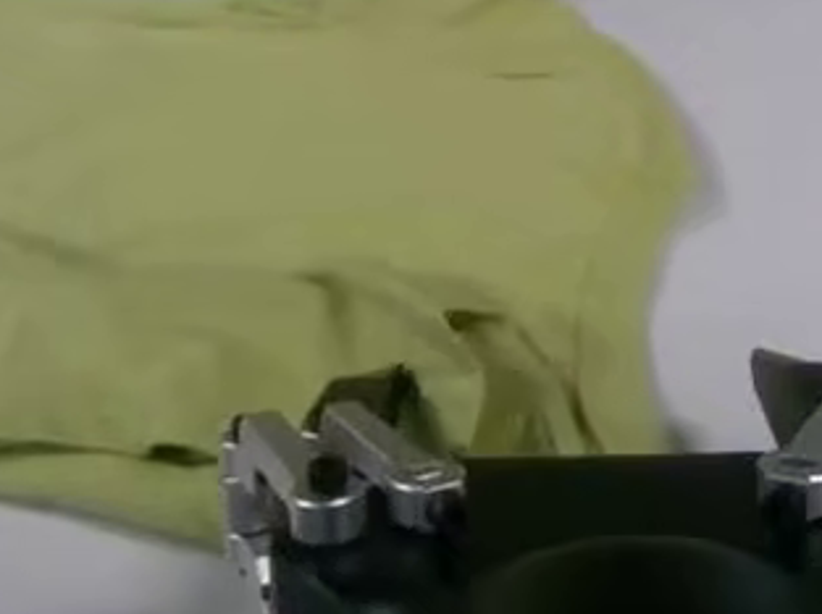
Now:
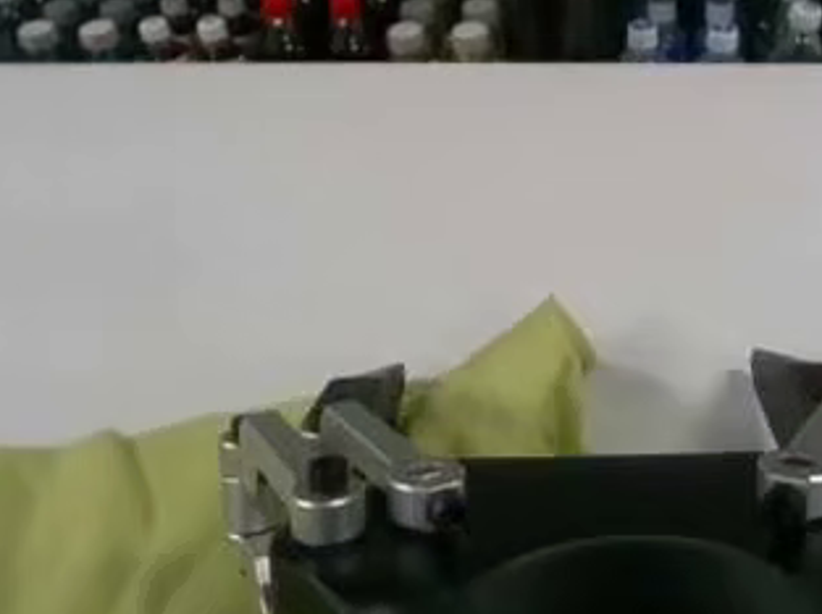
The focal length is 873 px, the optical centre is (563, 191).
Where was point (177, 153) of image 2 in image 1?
out of view
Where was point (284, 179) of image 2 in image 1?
out of view
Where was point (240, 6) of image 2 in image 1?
out of view
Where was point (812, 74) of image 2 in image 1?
out of view
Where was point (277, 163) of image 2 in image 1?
out of view
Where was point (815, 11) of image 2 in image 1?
out of view
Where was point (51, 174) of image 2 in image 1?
out of view
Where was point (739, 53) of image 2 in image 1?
out of view
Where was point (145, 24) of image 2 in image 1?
out of view
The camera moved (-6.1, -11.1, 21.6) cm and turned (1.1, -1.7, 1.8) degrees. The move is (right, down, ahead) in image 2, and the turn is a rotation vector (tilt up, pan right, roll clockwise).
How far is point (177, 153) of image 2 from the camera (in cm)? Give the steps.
Match in image 1: out of view, so can't triangulate
Depth by eye ≈ 32.7 cm
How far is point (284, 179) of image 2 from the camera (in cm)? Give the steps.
Match in image 1: out of view, so can't triangulate
Depth by eye ≈ 31.0 cm
